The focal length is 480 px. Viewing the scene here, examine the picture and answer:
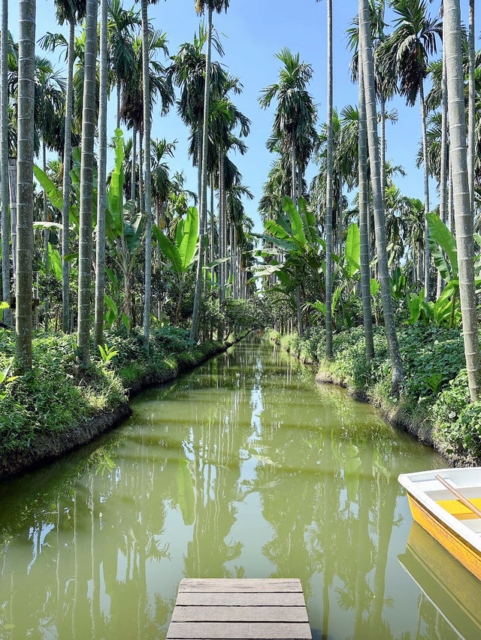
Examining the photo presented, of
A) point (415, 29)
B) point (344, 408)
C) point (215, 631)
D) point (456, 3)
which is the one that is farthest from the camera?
point (415, 29)

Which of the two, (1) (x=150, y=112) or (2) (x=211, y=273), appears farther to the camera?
(2) (x=211, y=273)

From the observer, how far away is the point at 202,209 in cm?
2086

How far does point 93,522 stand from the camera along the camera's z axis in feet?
17.9

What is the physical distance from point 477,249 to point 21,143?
38329 millimetres

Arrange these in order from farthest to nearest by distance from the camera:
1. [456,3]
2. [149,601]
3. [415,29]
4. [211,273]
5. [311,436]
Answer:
[211,273] > [415,29] > [311,436] > [456,3] > [149,601]

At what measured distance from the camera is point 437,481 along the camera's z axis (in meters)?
5.21

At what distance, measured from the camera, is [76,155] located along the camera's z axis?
14461mm

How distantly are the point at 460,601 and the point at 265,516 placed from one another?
230 cm

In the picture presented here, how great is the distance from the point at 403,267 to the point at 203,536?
5067 centimetres

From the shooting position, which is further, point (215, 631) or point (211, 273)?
point (211, 273)

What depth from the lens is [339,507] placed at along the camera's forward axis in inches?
238

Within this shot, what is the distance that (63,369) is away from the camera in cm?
912

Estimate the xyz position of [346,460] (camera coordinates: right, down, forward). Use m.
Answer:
(1.75, 2.33, 7.91)

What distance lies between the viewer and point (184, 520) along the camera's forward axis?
5602 millimetres

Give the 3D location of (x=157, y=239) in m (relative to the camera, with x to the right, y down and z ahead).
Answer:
(-3.06, -2.98, 17.61)

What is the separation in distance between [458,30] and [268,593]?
744cm

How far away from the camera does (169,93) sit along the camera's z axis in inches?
805

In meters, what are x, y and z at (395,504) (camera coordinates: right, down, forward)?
(1.99, 2.37, 6.13)

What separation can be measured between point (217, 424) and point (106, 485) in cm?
414

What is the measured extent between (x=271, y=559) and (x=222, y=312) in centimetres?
2330

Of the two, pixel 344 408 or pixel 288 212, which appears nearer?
pixel 344 408

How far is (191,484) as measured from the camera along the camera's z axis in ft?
22.4
